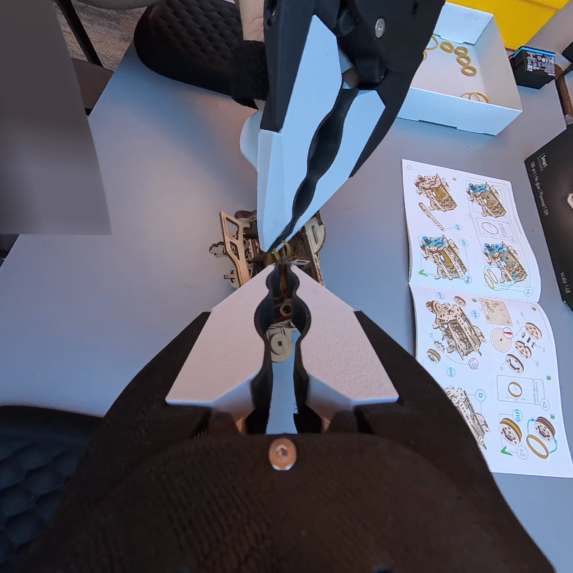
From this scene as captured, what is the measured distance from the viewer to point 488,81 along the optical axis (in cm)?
33.6

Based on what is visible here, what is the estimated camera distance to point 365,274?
23.1cm

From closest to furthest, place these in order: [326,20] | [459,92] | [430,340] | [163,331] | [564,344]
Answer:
1. [326,20]
2. [163,331]
3. [430,340]
4. [564,344]
5. [459,92]

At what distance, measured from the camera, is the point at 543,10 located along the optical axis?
33.1 centimetres

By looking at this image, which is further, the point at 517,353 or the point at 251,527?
the point at 517,353

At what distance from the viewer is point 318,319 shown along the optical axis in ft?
0.30

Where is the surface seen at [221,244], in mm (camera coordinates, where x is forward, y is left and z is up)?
(173, 46, 30)

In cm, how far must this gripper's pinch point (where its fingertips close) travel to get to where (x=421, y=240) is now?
17.2

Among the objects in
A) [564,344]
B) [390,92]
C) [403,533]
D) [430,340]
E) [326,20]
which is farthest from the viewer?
[564,344]

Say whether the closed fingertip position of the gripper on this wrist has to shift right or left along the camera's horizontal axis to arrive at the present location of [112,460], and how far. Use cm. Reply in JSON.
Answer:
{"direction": "left", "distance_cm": 3.6}

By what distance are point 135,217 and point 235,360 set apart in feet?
0.67

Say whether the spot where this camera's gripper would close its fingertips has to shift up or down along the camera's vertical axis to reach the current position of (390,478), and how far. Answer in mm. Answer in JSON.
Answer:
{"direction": "down", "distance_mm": 50}

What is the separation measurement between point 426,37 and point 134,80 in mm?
289

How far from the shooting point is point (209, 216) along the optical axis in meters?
0.23

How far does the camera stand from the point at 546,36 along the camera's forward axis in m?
0.41

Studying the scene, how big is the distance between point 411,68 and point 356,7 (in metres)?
0.05

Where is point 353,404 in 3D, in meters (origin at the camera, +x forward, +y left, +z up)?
(0.063, -0.018, -0.031)

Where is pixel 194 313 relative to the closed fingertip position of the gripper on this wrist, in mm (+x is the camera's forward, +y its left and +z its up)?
(46, 75, -35)

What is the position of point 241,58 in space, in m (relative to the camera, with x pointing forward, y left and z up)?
(0.115, 0.021, 0.109)

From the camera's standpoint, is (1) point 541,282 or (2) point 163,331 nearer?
(2) point 163,331

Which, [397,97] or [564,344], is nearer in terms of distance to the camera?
[397,97]

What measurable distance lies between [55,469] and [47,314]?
0.11 metres

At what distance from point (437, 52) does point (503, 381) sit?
1.469 feet

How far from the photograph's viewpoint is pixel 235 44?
26.9 cm

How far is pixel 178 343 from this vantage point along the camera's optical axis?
0.08 m

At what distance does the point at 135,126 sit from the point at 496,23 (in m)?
0.50

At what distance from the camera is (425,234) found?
0.820ft
